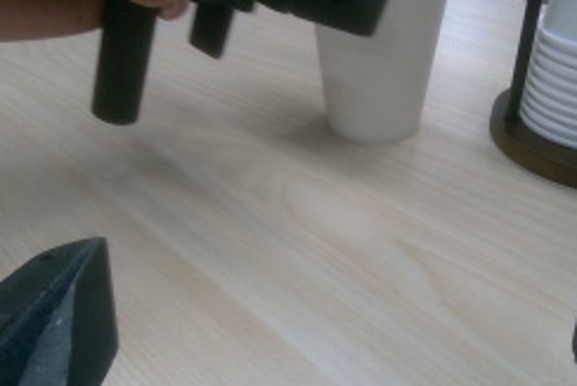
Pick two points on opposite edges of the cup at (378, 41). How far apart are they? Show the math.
Physical size ≈ 5.8 cm
Opposite edges: (318, 41), (436, 41)
Apparent size = 436 − 318 = 118 px
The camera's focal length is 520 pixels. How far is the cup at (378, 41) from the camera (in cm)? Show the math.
Distance from the camera = focal length × physical size / apparent size = 520 × 5.8 / 118 = 25.6 cm
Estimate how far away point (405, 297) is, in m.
0.194
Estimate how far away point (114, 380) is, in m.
0.171
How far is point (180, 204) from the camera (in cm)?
24.4
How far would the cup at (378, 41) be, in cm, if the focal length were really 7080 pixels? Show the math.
Distance from the camera = focal length × physical size / apparent size = 7080 × 5.8 / 118 = 348.0 cm
